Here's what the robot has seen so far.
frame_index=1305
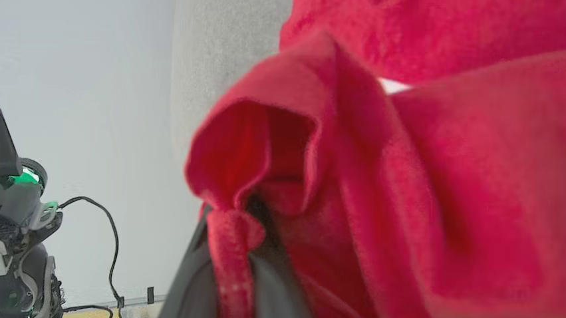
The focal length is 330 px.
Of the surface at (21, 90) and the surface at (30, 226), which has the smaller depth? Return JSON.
{"answer": "surface at (30, 226)"}
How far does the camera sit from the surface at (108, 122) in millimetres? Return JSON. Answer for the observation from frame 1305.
{"answer_mm": 622}
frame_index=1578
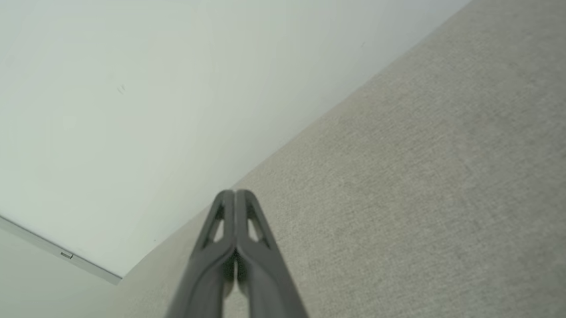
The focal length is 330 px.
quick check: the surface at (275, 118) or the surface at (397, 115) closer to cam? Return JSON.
{"answer": "surface at (397, 115)"}
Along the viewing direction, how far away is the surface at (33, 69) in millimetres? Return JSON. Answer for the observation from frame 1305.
{"answer_mm": 538}
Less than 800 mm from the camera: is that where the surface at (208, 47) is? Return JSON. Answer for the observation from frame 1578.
{"answer": true}
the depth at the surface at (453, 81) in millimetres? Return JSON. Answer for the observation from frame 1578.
{"answer_mm": 313}
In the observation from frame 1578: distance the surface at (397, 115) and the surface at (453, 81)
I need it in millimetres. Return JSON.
{"answer_mm": 53}
